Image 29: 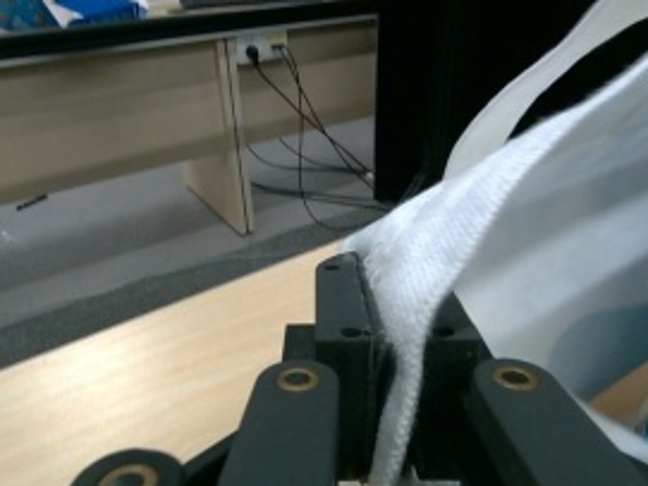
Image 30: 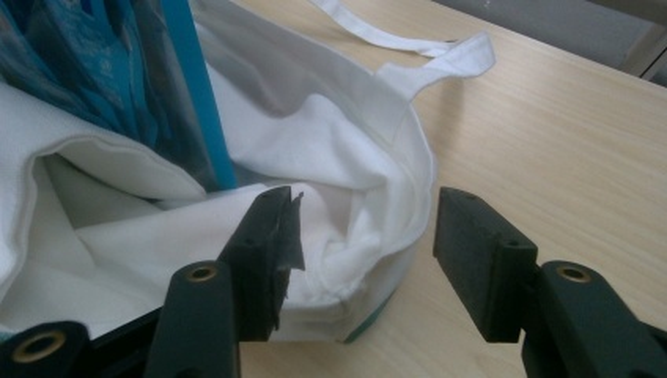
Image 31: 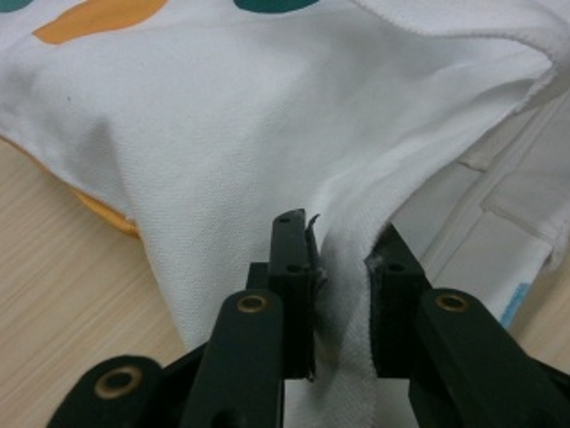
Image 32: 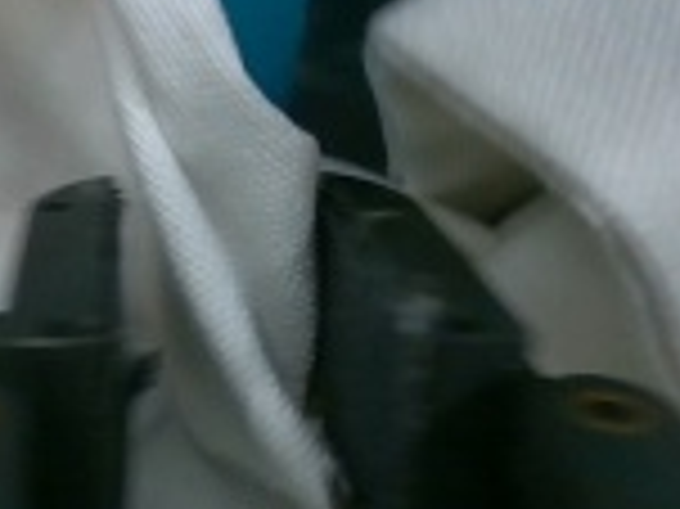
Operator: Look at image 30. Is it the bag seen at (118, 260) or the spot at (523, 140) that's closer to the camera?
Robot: The bag seen at (118, 260), by the look of it.
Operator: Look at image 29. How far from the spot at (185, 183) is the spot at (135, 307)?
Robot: I get 0.88 m.
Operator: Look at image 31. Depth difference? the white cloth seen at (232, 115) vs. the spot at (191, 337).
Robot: Depth difference is 0.02 m.
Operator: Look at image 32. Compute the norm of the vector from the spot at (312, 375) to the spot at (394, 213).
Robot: I get 0.02 m.
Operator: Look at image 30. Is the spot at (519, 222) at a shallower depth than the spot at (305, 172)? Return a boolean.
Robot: False
